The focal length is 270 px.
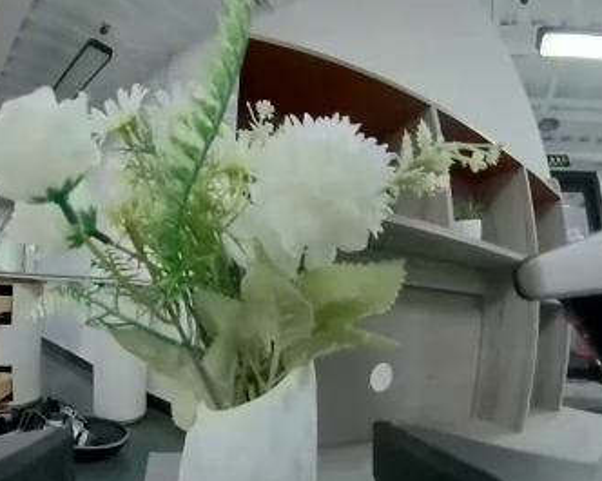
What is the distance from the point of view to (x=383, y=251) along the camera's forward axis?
472 mm

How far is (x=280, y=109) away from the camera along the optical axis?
0.445 metres

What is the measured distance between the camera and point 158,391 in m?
1.134

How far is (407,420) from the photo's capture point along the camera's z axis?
1.508 ft

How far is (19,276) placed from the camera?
88.2 cm
